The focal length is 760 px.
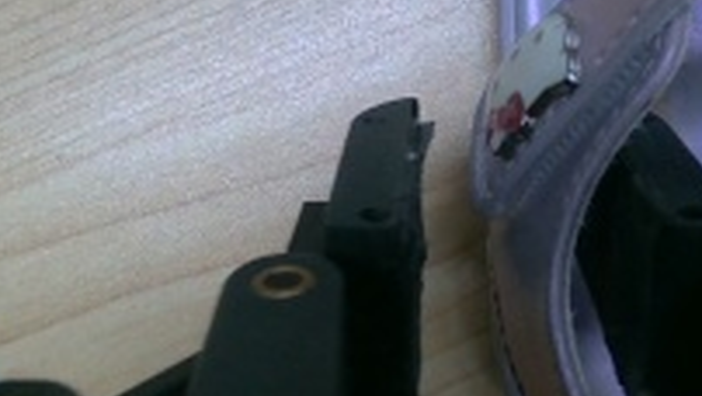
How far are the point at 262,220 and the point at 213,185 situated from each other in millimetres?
11

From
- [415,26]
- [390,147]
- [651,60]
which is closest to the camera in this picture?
[651,60]

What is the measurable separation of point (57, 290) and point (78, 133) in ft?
0.093

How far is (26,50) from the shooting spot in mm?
141

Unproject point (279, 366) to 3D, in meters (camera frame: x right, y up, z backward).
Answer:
(-0.005, -0.013, -0.063)

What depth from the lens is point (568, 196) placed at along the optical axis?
0.075 metres

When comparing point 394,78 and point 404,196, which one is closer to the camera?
point 404,196

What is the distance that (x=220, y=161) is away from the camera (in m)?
0.139

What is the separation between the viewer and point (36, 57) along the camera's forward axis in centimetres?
14.1

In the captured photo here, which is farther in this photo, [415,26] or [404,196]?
[415,26]

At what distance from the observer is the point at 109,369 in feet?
0.470

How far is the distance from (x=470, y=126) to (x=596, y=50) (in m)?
0.067

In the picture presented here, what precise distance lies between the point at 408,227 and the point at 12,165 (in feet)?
0.307

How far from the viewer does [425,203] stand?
0.443 ft

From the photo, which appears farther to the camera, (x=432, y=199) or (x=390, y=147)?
(x=432, y=199)

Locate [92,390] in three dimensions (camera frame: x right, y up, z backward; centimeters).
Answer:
(-4.6, -3.4, -14.4)

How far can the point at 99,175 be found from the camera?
0.463ft

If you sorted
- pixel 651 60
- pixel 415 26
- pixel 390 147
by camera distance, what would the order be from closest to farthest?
1. pixel 651 60
2. pixel 390 147
3. pixel 415 26

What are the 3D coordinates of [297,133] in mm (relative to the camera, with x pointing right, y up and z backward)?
(-9, 12, -137)

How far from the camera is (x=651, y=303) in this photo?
73 millimetres

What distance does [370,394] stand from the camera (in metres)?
0.081

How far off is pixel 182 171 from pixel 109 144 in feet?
0.047

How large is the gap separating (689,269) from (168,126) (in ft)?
0.317
